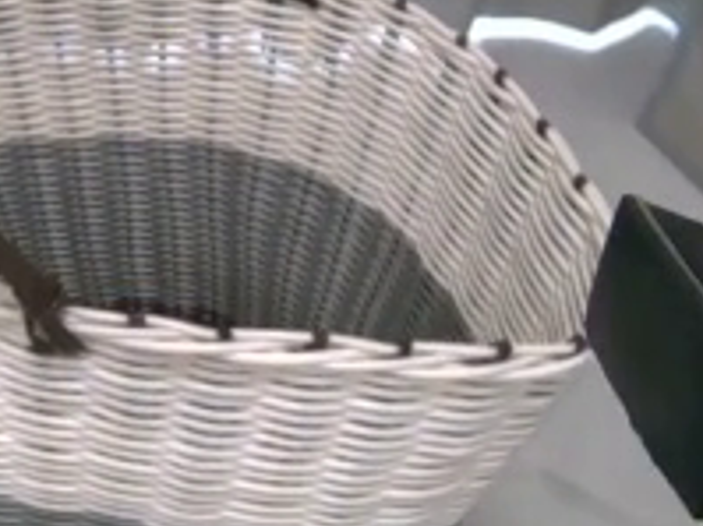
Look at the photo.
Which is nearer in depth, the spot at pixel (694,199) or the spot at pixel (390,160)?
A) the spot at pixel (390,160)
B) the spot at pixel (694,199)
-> A
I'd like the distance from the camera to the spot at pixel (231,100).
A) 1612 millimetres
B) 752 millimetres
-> B
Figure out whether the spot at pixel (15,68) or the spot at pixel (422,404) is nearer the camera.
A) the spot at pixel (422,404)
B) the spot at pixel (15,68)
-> A
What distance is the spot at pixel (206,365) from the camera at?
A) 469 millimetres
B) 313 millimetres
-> A
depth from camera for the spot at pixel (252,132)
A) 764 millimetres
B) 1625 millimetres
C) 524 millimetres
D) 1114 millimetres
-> A
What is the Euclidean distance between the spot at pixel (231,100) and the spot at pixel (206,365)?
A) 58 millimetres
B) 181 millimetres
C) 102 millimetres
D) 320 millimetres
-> D
